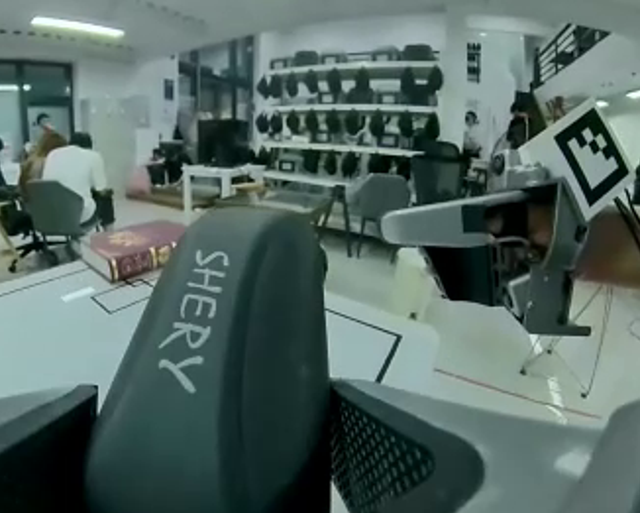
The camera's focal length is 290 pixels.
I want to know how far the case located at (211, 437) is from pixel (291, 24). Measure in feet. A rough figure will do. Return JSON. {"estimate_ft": 16}
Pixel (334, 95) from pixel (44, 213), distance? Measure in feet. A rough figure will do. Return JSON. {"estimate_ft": 10}
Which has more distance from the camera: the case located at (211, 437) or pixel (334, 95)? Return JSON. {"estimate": "pixel (334, 95)"}
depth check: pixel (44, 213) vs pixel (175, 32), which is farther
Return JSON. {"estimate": "pixel (175, 32)"}
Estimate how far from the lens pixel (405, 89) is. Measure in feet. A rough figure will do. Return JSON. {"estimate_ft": 9}
